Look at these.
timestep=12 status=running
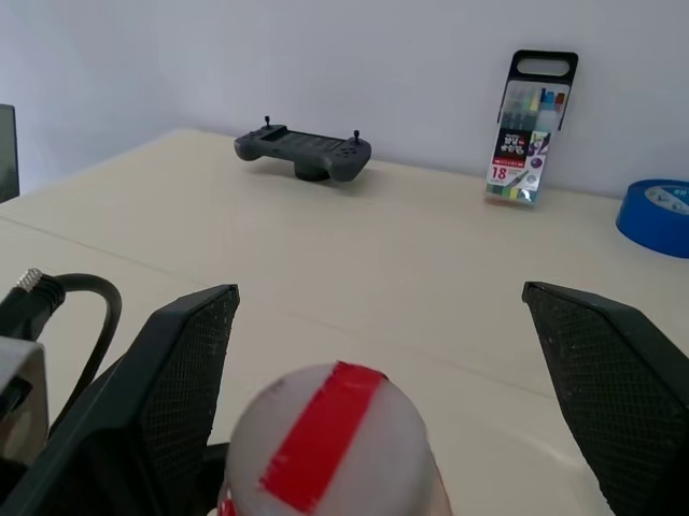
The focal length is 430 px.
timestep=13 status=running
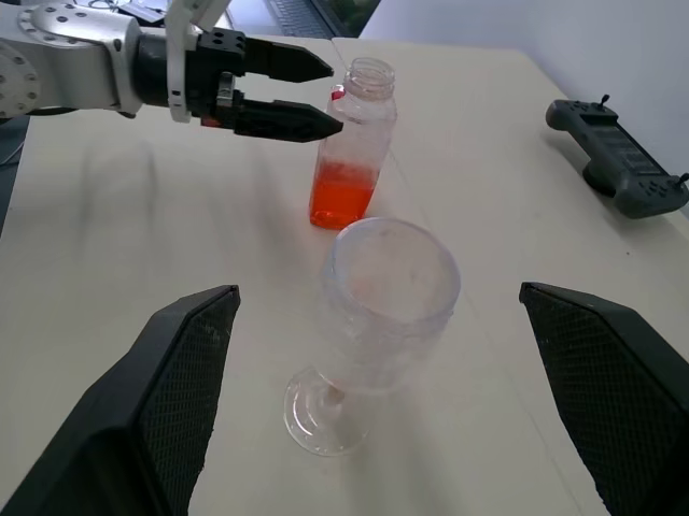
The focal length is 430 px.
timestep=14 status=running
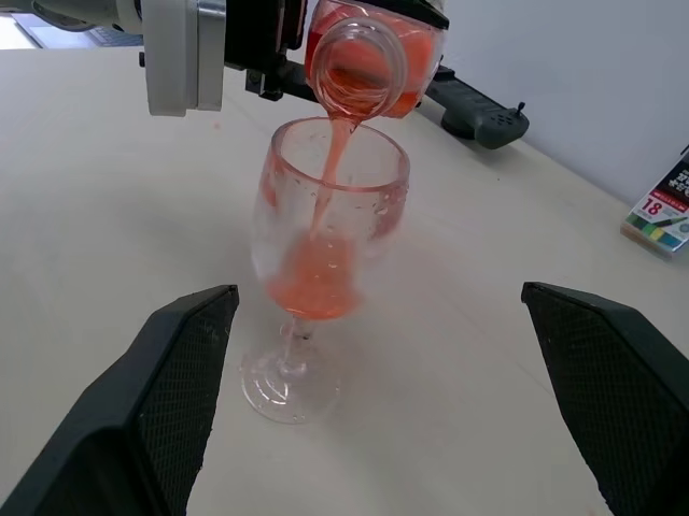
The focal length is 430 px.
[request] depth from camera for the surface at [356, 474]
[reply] Close to 9.7 inches.
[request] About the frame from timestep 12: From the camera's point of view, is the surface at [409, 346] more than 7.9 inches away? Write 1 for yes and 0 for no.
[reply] 1
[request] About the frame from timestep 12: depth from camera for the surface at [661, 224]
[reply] Approximately 18.3 inches.
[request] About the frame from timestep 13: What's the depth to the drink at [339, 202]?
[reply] Its depth is about 15.1 inches.
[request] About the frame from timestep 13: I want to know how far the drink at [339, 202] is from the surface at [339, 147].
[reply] Approximately 2.3 inches.
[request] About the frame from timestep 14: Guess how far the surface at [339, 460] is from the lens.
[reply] Estimated at 9.8 inches.
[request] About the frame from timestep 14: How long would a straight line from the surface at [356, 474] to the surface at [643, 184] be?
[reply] It's about 22.0 inches.
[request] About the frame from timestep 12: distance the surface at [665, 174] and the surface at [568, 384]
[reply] Approximately 23.8 inches.
